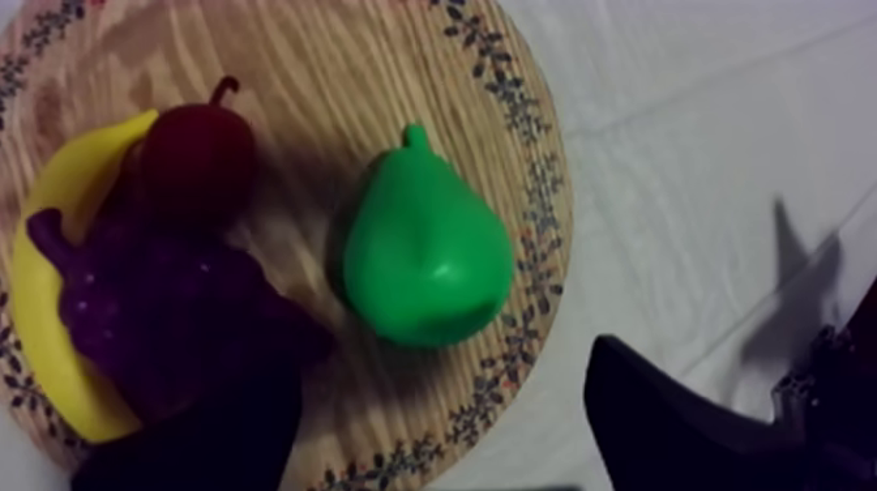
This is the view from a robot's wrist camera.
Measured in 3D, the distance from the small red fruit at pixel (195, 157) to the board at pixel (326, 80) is 0.084 m.
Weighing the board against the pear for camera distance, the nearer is the pear.
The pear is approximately 0.068 m in width.
